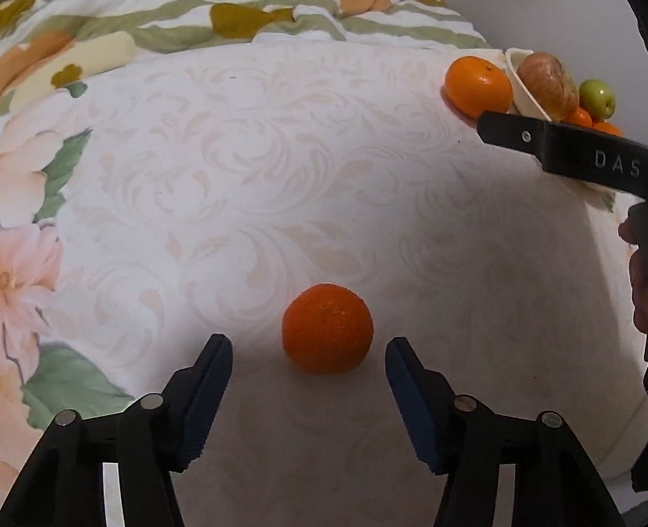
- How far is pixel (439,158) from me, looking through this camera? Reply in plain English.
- The camera depth at pixel (439,158) is 19.0 cm.
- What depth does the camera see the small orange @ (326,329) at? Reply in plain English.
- In camera coordinates, the small orange @ (326,329) has a depth of 11.1 cm.
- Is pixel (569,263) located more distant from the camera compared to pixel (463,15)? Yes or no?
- No
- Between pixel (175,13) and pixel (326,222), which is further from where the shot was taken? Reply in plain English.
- Between pixel (326,222) and pixel (175,13), the more distant from the lens is pixel (175,13).
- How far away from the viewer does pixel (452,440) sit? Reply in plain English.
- Along the camera's viewing axis, pixel (452,440) is 6.4 cm out.
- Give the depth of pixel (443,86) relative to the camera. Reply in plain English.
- The estimated depth of pixel (443,86) from the camera is 22.7 cm.
